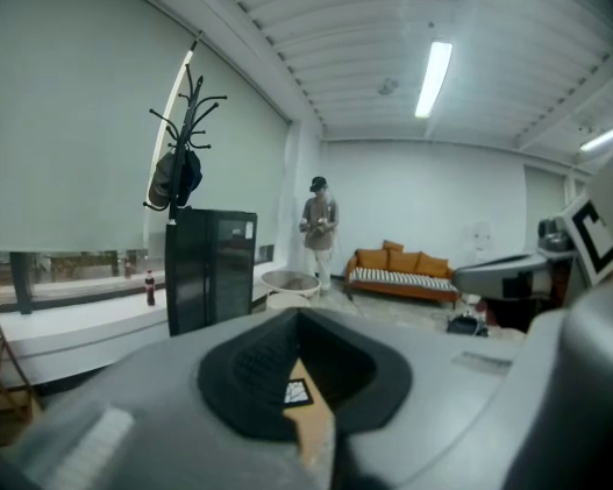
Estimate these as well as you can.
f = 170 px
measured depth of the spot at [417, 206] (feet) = 8.3
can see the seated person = Nope.
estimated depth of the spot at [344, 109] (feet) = 7.0
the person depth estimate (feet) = 7.0
